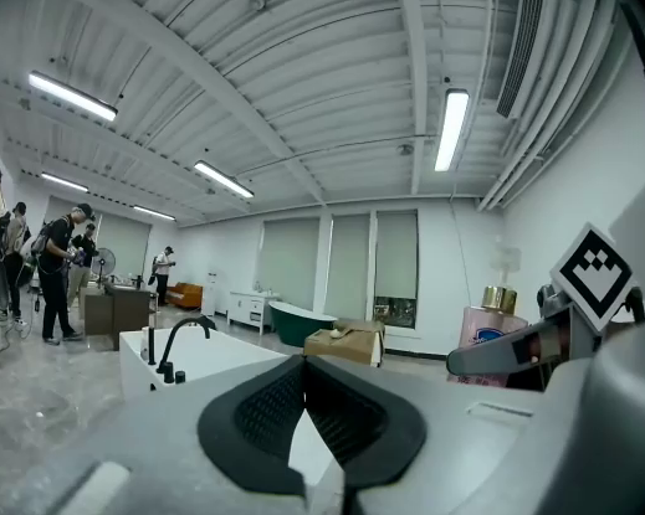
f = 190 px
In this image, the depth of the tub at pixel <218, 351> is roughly 1.01 meters.
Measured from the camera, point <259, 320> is 3.41 meters away.
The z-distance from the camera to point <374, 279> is 3.33 meters.
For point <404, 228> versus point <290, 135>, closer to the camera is point <290, 135>.
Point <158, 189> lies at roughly 3.30 meters from the camera.
